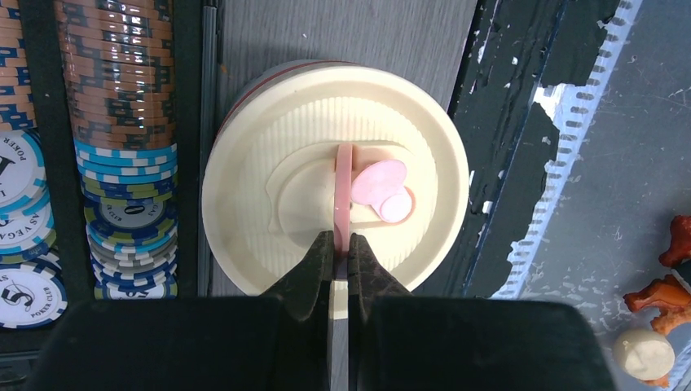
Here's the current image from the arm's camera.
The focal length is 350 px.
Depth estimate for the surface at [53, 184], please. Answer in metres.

0.153

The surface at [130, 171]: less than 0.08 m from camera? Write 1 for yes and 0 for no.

0

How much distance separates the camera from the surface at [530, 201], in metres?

0.301

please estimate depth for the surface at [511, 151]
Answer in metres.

0.276

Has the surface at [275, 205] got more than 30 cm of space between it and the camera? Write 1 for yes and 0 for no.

0

